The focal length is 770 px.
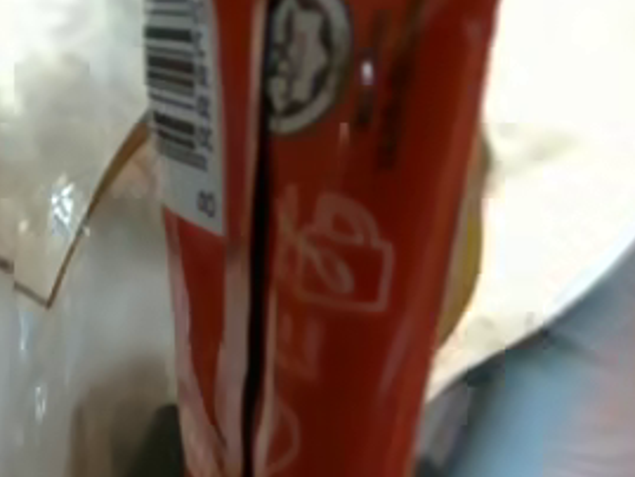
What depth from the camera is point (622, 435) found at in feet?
1.67

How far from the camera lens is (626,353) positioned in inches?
20.62

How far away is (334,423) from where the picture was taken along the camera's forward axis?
0.192ft

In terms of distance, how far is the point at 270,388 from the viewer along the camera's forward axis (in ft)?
0.19
